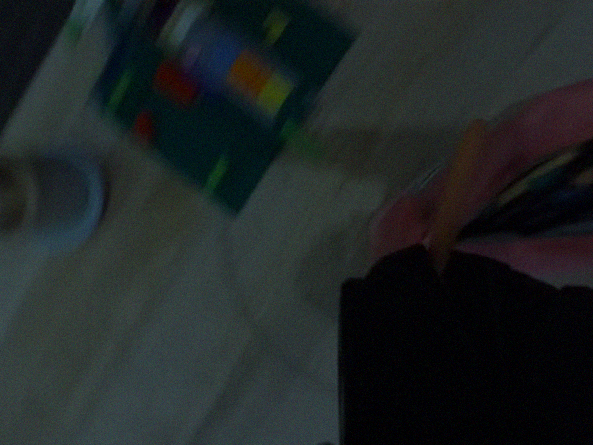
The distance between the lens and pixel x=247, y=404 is 36.8 cm.
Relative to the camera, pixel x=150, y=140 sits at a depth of 36.5 cm.
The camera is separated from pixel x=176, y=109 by 36.4 cm.
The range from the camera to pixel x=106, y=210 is 38.5 cm.
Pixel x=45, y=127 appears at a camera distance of 39.2 cm.
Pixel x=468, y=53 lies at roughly 32.3 cm from the camera.
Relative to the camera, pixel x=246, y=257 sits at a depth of 36.4 cm.
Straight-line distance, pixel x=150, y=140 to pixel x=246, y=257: 11.9 cm.
